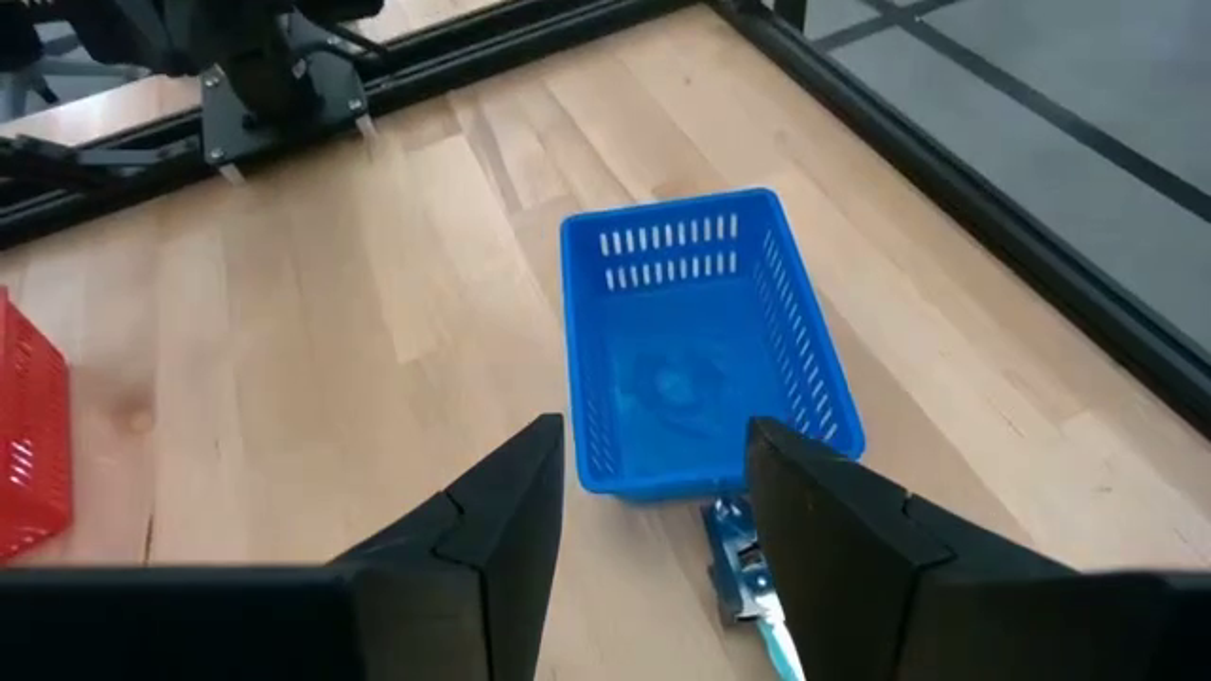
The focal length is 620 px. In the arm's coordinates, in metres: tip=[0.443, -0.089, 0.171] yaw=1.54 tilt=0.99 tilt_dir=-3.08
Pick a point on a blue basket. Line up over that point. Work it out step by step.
Blue basket: at (701, 347)
Spot straight below the gripper: (689, 636)
Gap right in the picture ≈ 0.017 m
Gap up in the picture ≈ 0.144 m
Picture right, in the arm's axes = (cos(yaw), sin(yaw)) = (cos(1.54), sin(1.54)) = (0.031, 1.000)
Picture up, in the arm's axes = (-sin(yaw), cos(yaw)) = (-1.000, 0.031)
Move = gap right · picture right + gap up · picture up = 0.017 · (0.031, 1.000) + 0.144 · (-1.000, 0.031) = (-0.143, 0.021) m
Goal = tip + move = (0.443, -0.089) + (-0.143, 0.021) = (0.300, -0.068) m
Length of the move = √((-0.143)² + 0.021²) = 0.145 m
Lined up already (within 0.02 m)? 0.145 ≥ 0.02, so no
